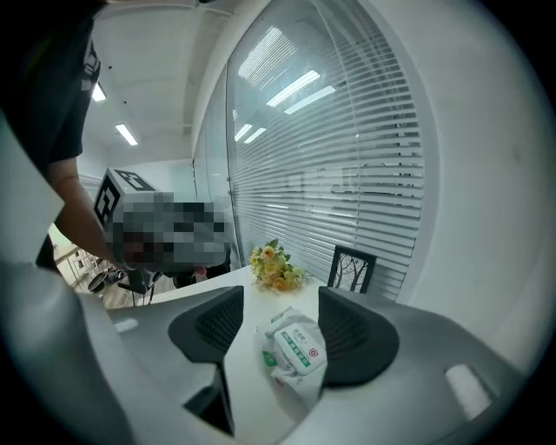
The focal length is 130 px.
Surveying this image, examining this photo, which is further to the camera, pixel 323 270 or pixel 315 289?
pixel 323 270

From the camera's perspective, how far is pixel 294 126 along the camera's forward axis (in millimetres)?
446

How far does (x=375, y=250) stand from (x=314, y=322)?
0.26 meters

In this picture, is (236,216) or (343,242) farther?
(236,216)

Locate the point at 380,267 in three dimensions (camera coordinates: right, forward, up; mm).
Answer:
(296, 316, -132)

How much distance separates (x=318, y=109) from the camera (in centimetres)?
35.4

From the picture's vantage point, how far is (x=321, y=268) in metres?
0.49

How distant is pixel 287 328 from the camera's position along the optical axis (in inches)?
9.42

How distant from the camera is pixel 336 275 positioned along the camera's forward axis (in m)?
0.38

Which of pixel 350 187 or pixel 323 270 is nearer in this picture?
pixel 350 187

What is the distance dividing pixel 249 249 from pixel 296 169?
75.4 centimetres

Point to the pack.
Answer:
(295, 348)

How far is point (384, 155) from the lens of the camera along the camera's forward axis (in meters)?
0.26

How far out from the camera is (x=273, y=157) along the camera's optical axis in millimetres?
588

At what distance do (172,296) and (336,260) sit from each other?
58.1cm

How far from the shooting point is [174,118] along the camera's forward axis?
261.5 centimetres

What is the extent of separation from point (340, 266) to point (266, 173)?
1.784 feet

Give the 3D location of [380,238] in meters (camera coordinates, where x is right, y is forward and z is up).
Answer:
(0.279, 0.311, -0.046)
